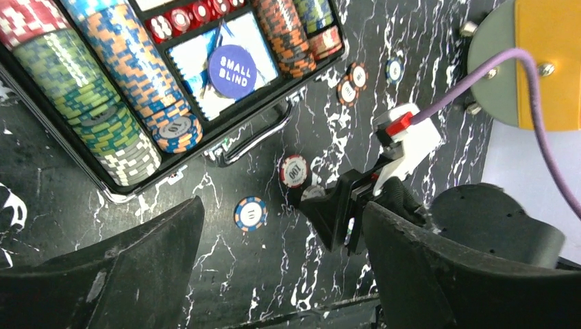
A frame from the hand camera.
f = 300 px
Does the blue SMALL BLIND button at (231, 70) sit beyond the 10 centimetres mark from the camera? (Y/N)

Y.

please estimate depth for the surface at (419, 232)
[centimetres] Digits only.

9.7

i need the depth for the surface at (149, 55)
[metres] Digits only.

0.218

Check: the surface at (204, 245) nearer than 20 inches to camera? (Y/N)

Y.

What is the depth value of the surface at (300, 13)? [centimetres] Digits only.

30.1

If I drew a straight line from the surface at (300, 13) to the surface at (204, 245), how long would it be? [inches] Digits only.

10.3

